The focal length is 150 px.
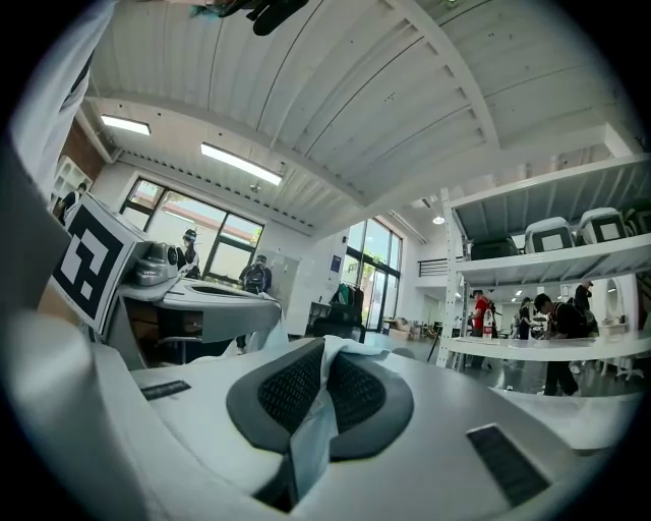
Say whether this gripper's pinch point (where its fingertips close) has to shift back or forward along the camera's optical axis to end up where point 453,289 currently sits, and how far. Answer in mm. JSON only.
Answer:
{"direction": "forward", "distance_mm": 564}

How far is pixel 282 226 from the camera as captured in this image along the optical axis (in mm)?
3636

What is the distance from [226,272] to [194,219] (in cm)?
144.6

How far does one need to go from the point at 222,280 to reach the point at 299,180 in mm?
2643

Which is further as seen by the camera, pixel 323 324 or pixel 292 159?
pixel 292 159

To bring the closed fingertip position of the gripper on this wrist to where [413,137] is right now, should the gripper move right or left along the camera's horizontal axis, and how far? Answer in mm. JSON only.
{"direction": "right", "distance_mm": 971}

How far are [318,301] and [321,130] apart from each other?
3.547m

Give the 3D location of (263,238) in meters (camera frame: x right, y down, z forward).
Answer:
(-1.401, -0.471, 3.386)

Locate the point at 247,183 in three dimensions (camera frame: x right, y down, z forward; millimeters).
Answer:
(-1503, -1472, 2638)

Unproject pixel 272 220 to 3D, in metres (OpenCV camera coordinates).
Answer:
(-1.254, -0.924, 3.493)

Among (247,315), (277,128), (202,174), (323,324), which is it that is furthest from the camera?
(202,174)

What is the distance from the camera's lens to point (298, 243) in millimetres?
3814

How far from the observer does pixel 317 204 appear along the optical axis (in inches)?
115.65

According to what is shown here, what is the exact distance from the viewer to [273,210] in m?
3.464

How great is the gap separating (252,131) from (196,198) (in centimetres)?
249.0

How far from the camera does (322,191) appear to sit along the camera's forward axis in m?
2.551

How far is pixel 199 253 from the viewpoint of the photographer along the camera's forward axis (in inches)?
111.26

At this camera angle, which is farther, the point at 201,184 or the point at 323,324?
the point at 201,184

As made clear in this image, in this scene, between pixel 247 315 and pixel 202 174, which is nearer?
pixel 247 315

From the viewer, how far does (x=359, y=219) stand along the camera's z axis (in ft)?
8.756

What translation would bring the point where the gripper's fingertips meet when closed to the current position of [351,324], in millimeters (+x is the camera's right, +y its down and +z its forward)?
(235, 504, 1136)

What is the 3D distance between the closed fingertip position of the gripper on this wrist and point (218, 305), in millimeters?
75

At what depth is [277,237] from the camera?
139.52 inches

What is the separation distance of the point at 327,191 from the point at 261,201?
1.624m

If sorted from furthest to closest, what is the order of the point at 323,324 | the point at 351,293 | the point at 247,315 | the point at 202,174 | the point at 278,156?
1. the point at 351,293
2. the point at 202,174
3. the point at 278,156
4. the point at 323,324
5. the point at 247,315

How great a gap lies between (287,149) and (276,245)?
2.196 m

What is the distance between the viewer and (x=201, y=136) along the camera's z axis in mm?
1561
